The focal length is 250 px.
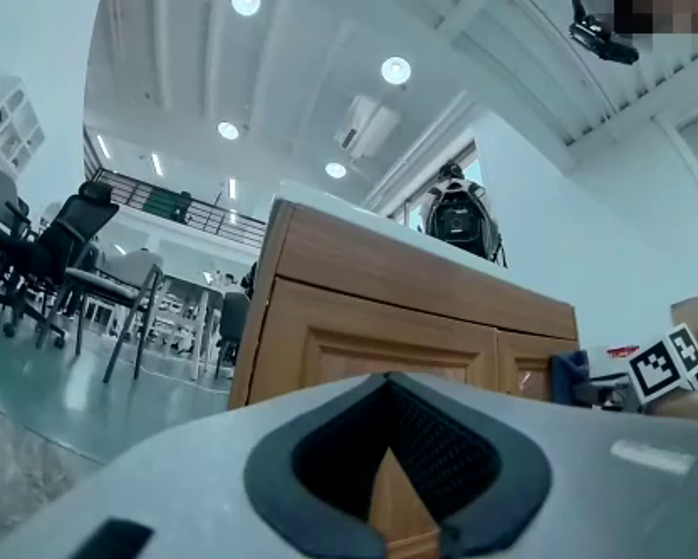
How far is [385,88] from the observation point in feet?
14.815

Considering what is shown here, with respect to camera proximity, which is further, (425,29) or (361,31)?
(361,31)

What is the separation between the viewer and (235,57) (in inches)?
179.40

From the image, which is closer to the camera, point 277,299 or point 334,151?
point 277,299

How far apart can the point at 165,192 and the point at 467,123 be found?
297.74 inches

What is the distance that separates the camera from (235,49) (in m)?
4.357

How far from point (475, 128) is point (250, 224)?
6048 millimetres

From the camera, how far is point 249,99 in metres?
5.648

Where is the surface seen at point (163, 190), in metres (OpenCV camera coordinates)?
(-5.107, -2.285, 5.917)

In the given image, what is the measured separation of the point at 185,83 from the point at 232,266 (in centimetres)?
534.5

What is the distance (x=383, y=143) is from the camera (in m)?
5.692

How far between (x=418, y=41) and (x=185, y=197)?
6836mm

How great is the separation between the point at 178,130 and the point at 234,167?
2150 millimetres

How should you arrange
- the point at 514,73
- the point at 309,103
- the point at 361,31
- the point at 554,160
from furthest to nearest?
the point at 309,103, the point at 361,31, the point at 554,160, the point at 514,73

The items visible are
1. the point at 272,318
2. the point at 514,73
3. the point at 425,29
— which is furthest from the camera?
the point at 514,73

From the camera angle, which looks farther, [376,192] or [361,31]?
[376,192]

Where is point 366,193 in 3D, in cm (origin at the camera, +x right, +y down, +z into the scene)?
(50.5, -256.9, 727.8)

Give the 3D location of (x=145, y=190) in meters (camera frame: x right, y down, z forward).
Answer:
(-5.582, -2.248, 5.706)

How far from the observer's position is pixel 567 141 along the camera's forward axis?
6.327ft

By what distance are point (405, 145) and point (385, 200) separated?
5.133 feet

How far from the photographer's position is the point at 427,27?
1275 millimetres

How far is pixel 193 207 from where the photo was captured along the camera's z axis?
6.232m

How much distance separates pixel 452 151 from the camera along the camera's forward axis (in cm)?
450.3
